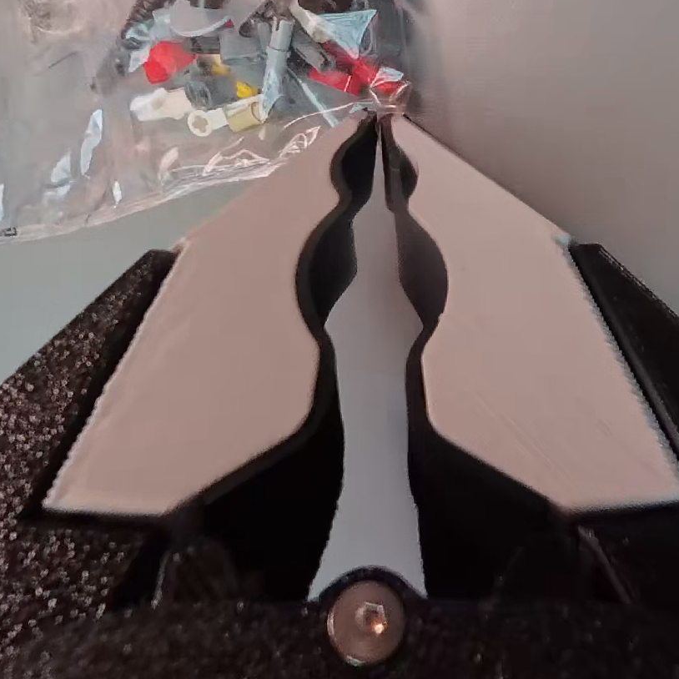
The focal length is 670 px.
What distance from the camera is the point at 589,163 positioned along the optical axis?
0.12m

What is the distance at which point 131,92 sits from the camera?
0.19 meters

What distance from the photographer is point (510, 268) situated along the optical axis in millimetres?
92

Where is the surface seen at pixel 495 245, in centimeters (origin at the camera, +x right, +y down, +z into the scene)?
(2.3, -1.5, 9.6)

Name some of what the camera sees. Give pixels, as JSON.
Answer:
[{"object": "clear plastic parts bag", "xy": [203, 15]}]

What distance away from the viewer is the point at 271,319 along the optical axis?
0.286ft

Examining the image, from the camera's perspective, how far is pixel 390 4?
143 millimetres

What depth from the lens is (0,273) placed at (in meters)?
0.27

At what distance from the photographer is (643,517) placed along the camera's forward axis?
2.63 inches

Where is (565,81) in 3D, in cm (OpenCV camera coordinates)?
(4.5, -5.1, 12.0)

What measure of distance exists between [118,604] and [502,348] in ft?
0.15

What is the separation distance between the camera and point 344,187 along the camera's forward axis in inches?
4.30
